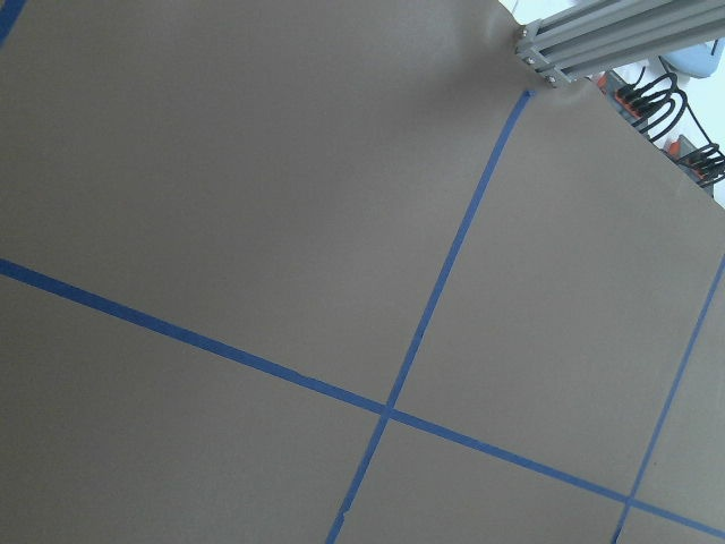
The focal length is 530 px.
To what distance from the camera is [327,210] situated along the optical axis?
17.99 inches

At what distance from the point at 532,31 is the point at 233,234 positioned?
1.119ft

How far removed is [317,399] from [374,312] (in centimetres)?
9.4

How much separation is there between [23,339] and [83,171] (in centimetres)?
12.6

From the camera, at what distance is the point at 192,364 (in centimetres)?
42.1

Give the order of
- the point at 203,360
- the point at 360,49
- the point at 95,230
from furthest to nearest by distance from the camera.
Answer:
1. the point at 360,49
2. the point at 203,360
3. the point at 95,230

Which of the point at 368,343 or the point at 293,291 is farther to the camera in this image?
the point at 368,343

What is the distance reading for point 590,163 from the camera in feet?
1.909

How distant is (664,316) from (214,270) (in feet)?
1.825

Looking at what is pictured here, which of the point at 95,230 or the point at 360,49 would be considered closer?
the point at 95,230

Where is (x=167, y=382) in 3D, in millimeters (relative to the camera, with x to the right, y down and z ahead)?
(-154, 84, 414)

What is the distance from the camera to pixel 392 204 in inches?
19.02

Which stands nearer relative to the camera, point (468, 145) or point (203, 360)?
point (203, 360)

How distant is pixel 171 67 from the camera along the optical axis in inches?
15.47

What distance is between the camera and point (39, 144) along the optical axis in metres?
0.362

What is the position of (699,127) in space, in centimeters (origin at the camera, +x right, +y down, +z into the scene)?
(49.2, -21.6, 76.8)

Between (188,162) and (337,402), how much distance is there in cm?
24.2

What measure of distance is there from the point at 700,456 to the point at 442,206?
550 millimetres

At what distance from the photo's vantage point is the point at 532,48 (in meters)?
0.500

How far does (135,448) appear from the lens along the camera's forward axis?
1.342ft

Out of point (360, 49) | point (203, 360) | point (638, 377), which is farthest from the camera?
point (638, 377)

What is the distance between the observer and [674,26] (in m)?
0.404

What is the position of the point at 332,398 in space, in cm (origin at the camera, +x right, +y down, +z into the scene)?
(-2.8, 11.1, 47.7)
